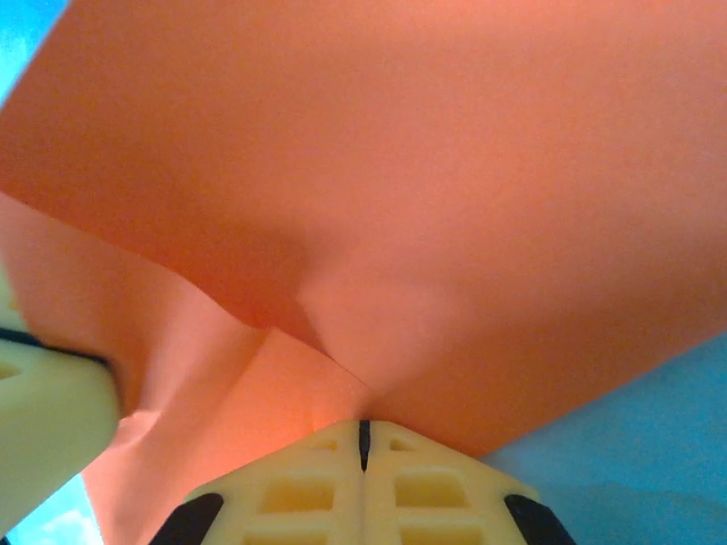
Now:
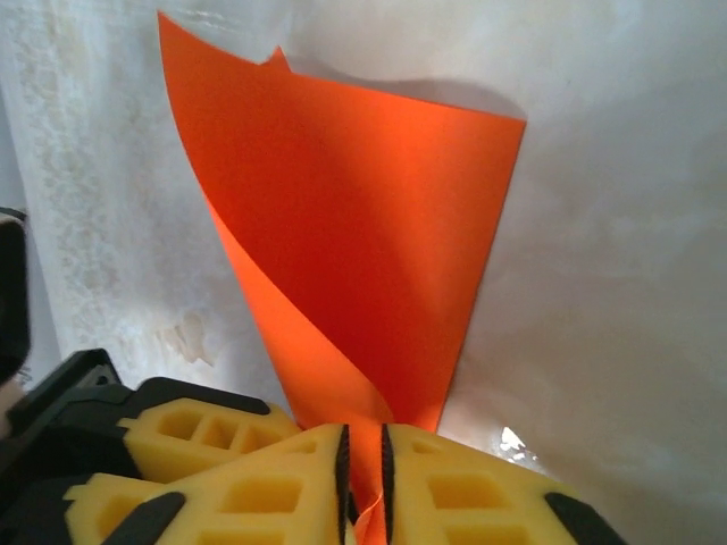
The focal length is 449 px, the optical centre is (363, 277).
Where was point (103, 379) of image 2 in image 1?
out of view
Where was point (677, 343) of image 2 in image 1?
out of view
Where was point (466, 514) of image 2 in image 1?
on the gripper
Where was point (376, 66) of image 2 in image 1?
out of view
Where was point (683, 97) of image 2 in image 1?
out of view
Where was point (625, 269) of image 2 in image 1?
out of view
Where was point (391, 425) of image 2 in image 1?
on the gripper
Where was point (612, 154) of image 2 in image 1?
out of view
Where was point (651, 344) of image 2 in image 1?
out of view
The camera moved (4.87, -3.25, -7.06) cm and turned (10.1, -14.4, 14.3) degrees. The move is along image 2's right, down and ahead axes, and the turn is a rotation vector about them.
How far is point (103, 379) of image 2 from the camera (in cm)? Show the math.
Match in image 1: out of view, so can't triangulate
Depth: about 15.6 cm
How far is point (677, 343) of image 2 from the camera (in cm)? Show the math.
Match in image 1: out of view, so can't triangulate
Depth: about 6.8 cm
